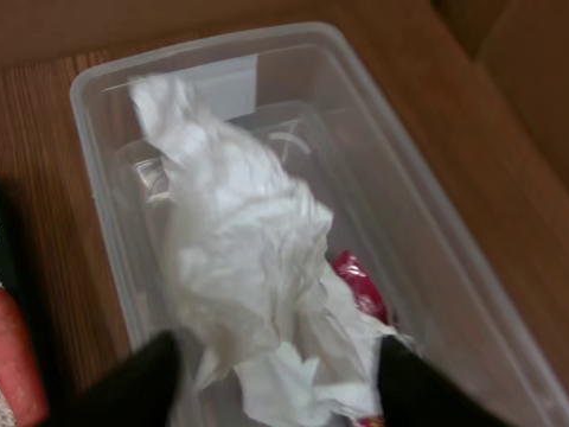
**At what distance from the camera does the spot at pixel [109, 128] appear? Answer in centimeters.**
26.5 cm or so.

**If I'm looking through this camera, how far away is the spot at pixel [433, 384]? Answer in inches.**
The spot at pixel [433, 384] sits about 2.7 in away.

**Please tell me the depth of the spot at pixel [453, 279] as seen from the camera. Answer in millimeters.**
I'd estimate 237 mm.

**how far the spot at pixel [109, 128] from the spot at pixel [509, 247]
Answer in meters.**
They're about 0.341 m apart.

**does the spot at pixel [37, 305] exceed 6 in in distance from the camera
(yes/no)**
Yes.

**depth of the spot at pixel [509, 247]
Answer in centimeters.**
I'd say 34.1 cm.

